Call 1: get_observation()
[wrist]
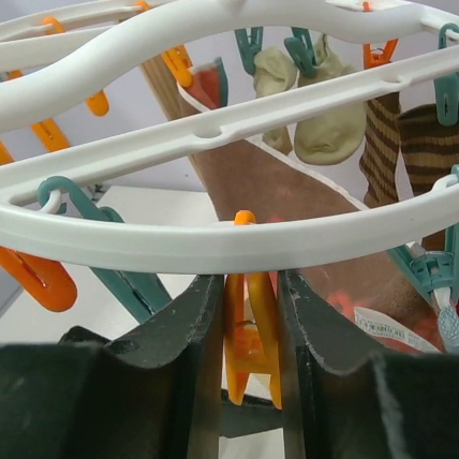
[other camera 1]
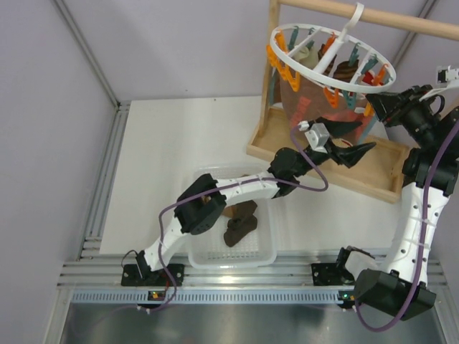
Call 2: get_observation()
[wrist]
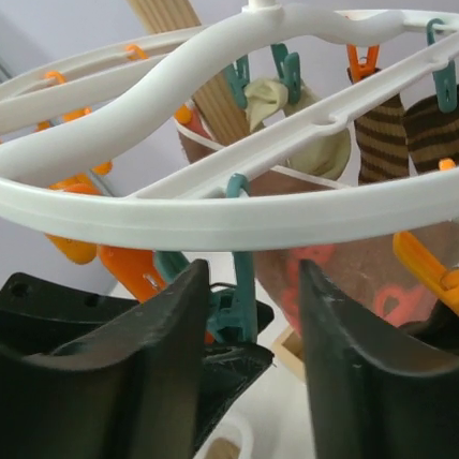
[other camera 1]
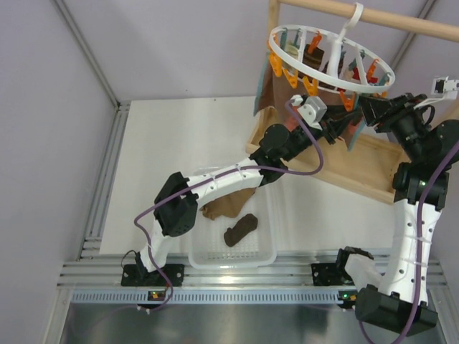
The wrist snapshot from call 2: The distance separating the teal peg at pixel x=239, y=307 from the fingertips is 20 millimetres.
